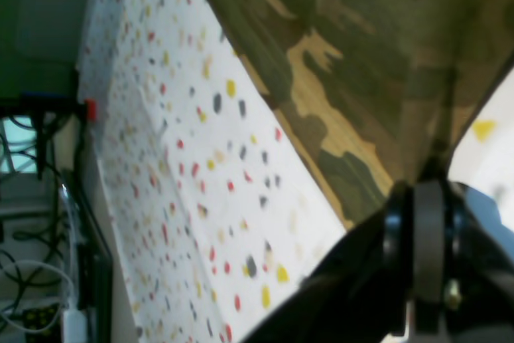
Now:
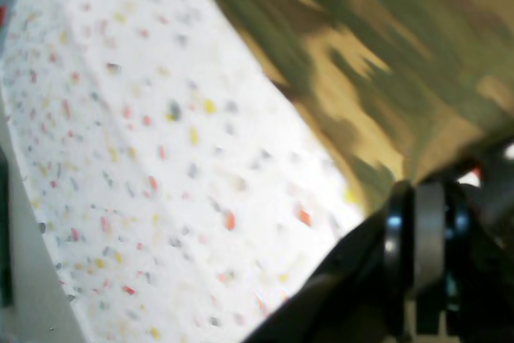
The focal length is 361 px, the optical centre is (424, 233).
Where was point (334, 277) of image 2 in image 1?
on the gripper
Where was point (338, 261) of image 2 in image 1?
on the gripper
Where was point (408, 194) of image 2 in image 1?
on the gripper
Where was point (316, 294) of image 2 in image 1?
on the gripper
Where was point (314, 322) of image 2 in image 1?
on the gripper
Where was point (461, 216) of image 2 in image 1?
on the gripper
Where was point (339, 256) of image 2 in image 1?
on the gripper
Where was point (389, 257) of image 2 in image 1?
on the gripper
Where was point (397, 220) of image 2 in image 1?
on the gripper
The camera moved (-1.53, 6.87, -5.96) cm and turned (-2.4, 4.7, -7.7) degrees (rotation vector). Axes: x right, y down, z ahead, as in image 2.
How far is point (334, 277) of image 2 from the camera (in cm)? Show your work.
Match in image 1: it moves with the camera, so can't triangulate
Estimated depth ≈ 8.2 cm
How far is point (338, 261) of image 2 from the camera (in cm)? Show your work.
Match in image 1: it moves with the camera, so can't triangulate
Estimated depth ≈ 8.9 cm
